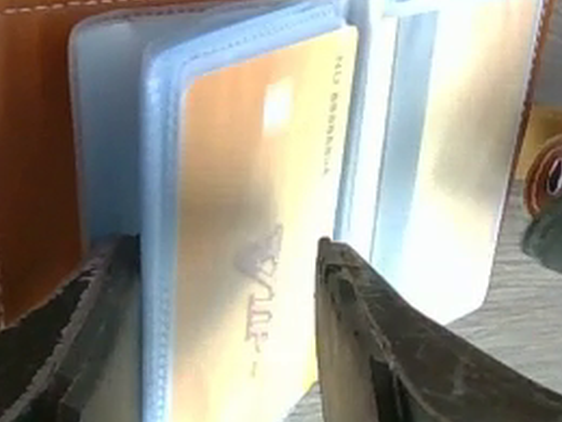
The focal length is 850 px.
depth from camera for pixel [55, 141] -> Depth: 13.7 cm.
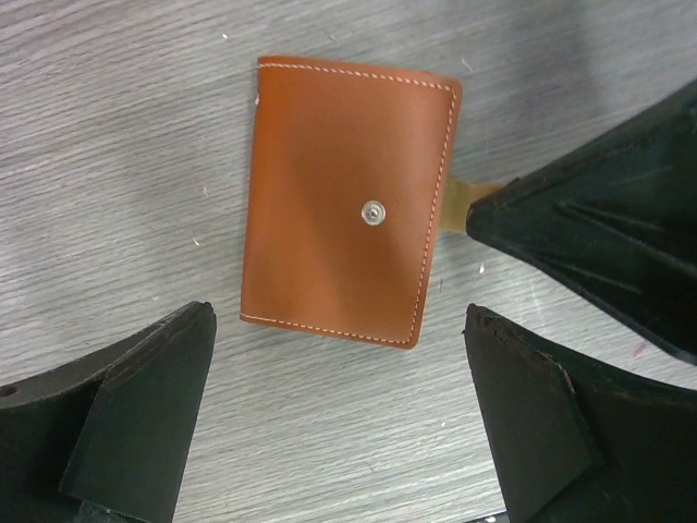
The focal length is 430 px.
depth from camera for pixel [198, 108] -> Depth: 17.6 cm.
